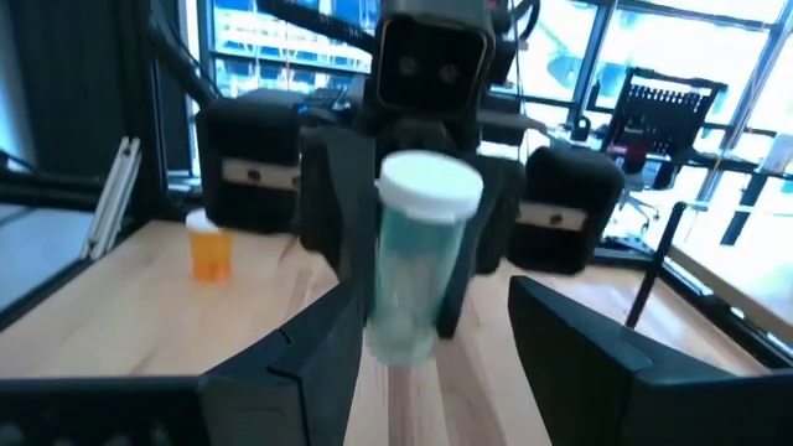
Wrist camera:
[request] does the pale green medicine bottle fall within 0.59in of gripper tips
1: Yes
2: No
[reply] 2
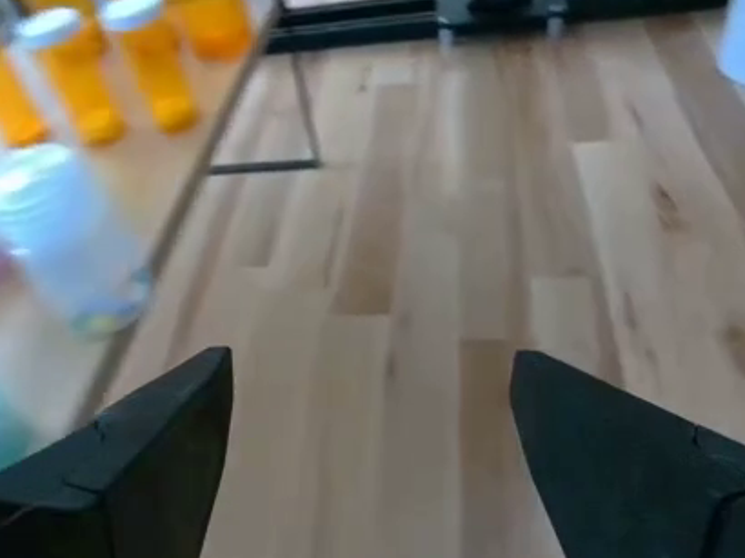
[request] does the orange bottle near (x=49, y=28) fall within 15in of gripper tips
1: No
2: Yes
[reply] 2
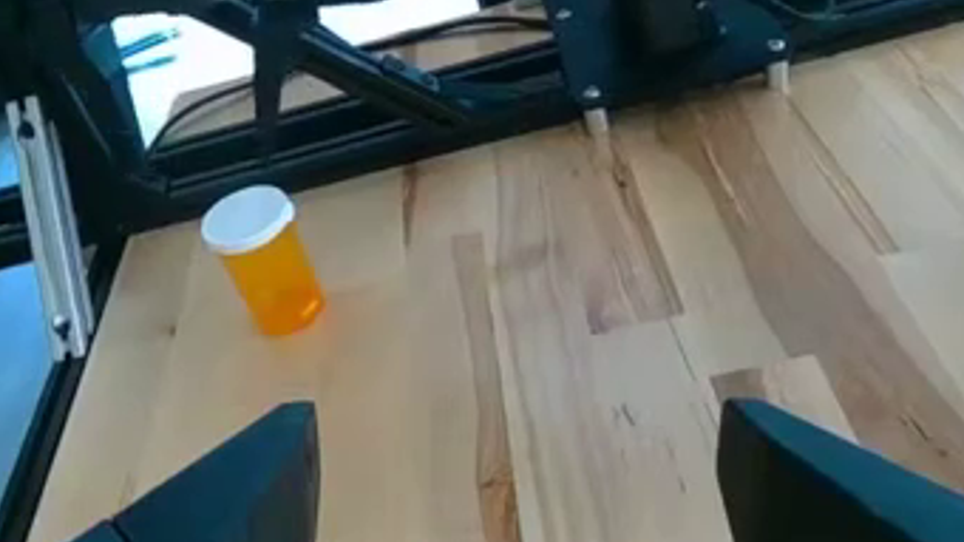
[request] does the white cap near (x=242, y=222) fall within 6in of gripper tips
1: No
2: Yes
[reply] 1
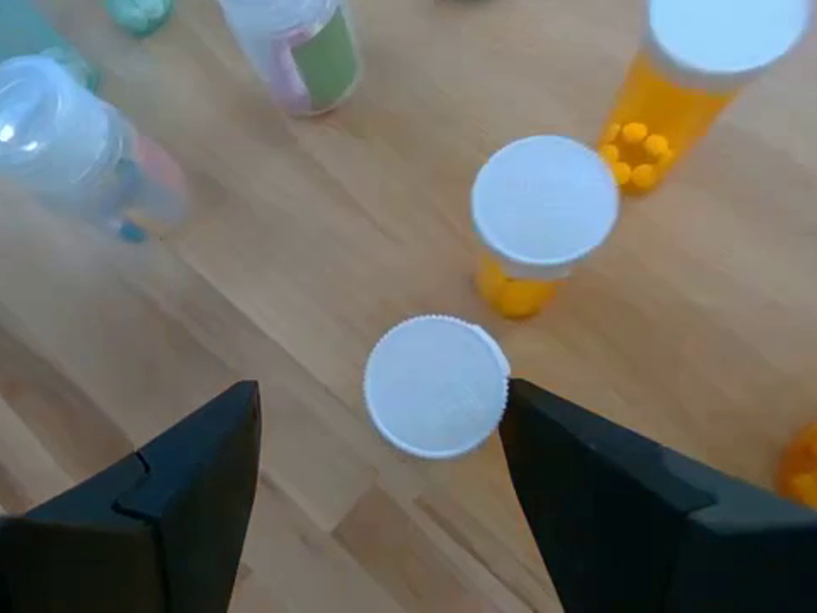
[request] does the white cap near (x=436, y=373) fall within 0.96in of gripper tips
1: Yes
2: No
[reply] 1
